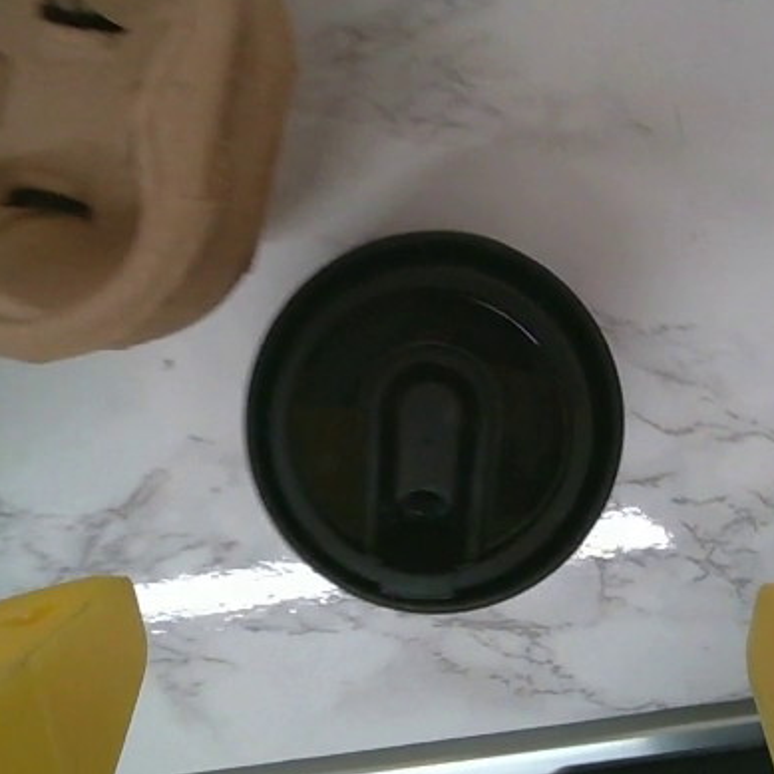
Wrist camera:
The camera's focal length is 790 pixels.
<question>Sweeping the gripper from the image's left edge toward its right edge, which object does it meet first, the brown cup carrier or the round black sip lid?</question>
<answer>the brown cup carrier</answer>
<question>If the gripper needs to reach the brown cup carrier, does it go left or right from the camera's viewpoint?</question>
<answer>left</answer>
